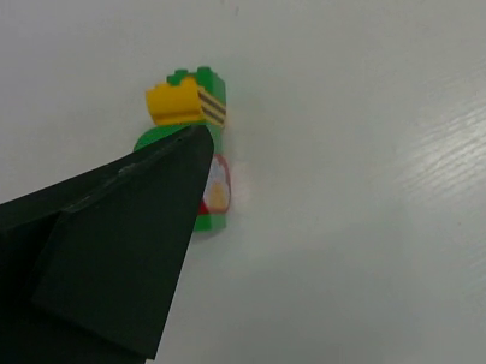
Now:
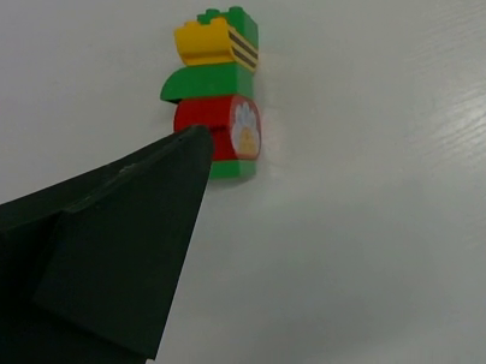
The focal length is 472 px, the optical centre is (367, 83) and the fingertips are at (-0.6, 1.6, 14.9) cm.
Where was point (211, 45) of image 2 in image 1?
[181, 104]
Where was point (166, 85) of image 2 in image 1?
[137, 145]
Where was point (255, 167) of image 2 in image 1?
[226, 220]
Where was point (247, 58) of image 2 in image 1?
[216, 115]
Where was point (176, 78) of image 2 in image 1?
[147, 138]
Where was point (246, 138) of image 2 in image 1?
[216, 192]
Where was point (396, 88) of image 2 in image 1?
[358, 136]
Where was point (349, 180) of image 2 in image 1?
[317, 227]
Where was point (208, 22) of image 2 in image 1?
[178, 83]
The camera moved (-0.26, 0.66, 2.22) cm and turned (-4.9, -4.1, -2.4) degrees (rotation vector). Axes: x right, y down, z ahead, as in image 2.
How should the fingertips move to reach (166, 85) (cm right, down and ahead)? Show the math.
In image 1: (137, 145)
Lens distortion: small
Without the rotation = (137, 145) rotated by (4.9, 4.1, 2.4) degrees = (177, 94)
Shift in x = 177 - 166 = 11 px
Pixels from centre = 177 - 367 = -190 px
Depth = (focal length * move right - pixels from centre * move ahead) / shift = (472 * (-0.26) - (-190) * 2.22) / 11 = (-122.72 - (-421.8)) / 11 = 299.08 / 11 = 27.2 cm
Right of the camera = (x - centre x) * depth / focal length = (166 - 367) * 27.2 / 472 = -11.6 cm
Down from the camera = (y - centre y) * depth / focal length = (85 - 83) * 27.2 / 472 = 0.1 cm
From the fingertips = (right, down, depth) - fingertips = (-11.6, 0.1, 27.2) - (-0.6, 1.6, 14.9) = (-11.0, -1.5, 12.3) cm
Between the fingers? no
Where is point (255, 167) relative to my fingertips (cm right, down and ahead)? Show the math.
In image 1: (226, 220)
Lens distortion: small
Without the rotation = (226, 220) rotated by (4.9, 4.1, 2.4) degrees = (260, 170)
Shift in x = 260 - 255 = 5 px, too small to triangulate
Estimated depth ≈ 29.8 cm
Right of the camera = (x - centre x) * depth / focal length = (255 - 367) * 29.8 / 472 = -7.1 cm
Down from the camera = (y - centre y) * depth / focal length = (167 - 83) * 29.8 / 472 = 5.3 cm
From the fingertips = (right, down, depth) - fingertips = (-7.1, 5.3, 29.8) - (-0.6, 1.6, 14.9) = (-6.5, 3.7, 14.9) cm
Between the fingers? no
